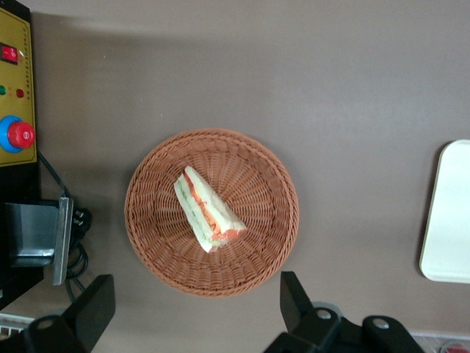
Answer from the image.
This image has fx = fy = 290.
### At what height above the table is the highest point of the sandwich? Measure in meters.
0.130

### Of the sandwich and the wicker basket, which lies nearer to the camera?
sandwich

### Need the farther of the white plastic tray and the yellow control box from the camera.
white plastic tray

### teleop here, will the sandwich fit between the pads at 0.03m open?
no

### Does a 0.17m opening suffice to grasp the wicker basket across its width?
no

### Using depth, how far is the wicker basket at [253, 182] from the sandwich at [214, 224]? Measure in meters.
0.129

